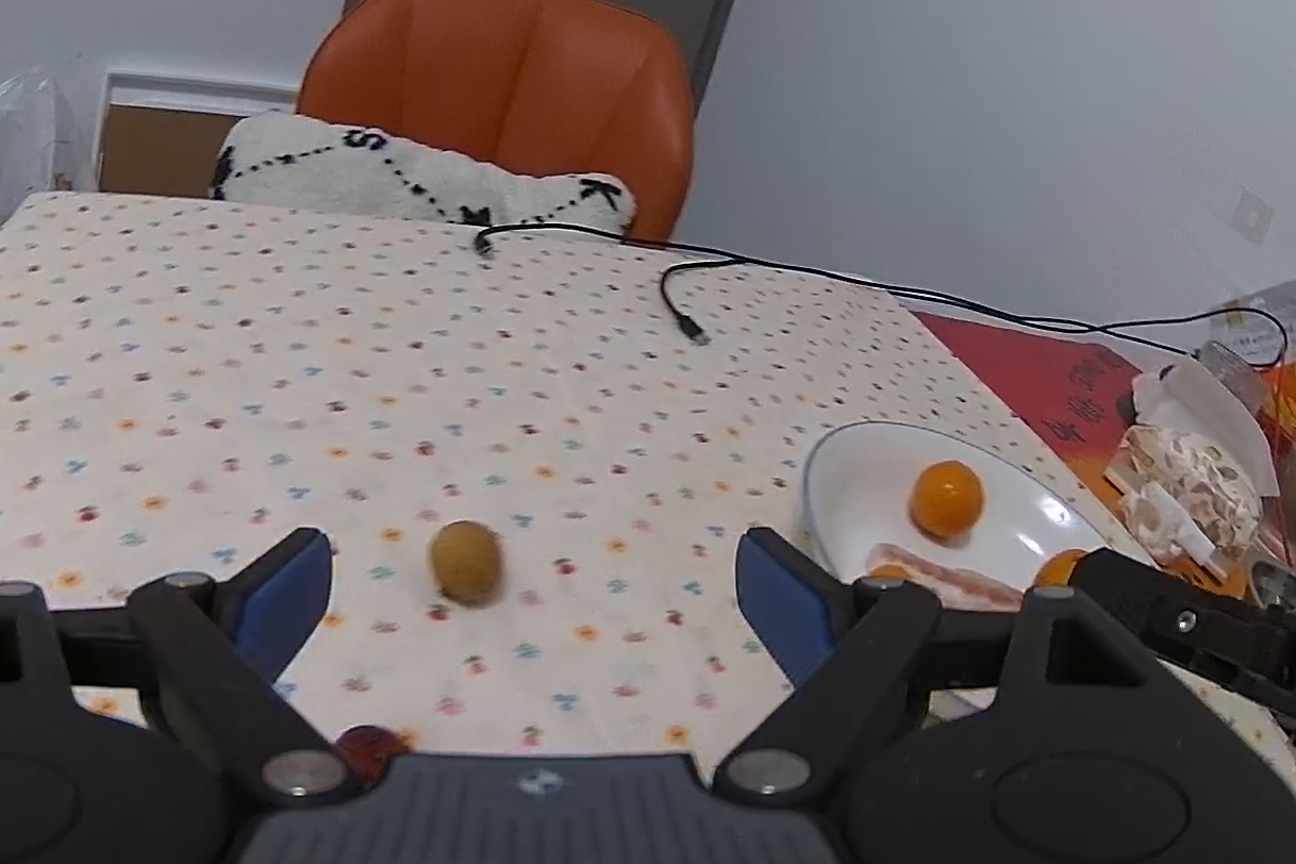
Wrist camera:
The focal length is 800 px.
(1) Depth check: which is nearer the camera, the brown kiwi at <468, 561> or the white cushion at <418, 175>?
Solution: brown kiwi
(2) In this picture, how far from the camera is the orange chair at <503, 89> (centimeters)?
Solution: 94.4
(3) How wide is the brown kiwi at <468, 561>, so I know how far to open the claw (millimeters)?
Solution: 26
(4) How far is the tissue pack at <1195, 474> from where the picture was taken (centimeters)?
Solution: 42.5
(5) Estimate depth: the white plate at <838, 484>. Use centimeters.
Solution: 33.9
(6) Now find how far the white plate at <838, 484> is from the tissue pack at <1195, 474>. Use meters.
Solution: 0.352
